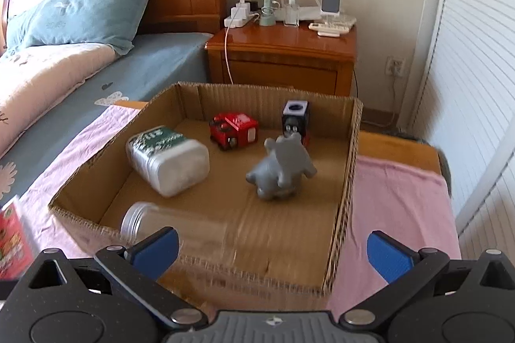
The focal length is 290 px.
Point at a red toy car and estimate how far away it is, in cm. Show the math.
Pixel: (232, 130)
Endpoints: (210, 132), (257, 129)
Apparent span = sqrt((257 - 210)^2 + (132 - 129)^2) = 47 px
Real span: about 5.9 cm
Distance from the camera = focal length * real span / apparent span = 290 * 5.9 / 47 = 36.4 cm
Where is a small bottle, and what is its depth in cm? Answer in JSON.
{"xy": [291, 13], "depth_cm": 95.6}
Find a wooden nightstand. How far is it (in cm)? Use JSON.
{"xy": [278, 56], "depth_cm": 83.9}
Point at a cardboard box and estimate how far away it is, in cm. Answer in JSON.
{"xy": [274, 256], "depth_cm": 24.5}
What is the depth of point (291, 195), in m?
0.299
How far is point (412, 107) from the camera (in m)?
1.214
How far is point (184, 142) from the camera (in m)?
0.291
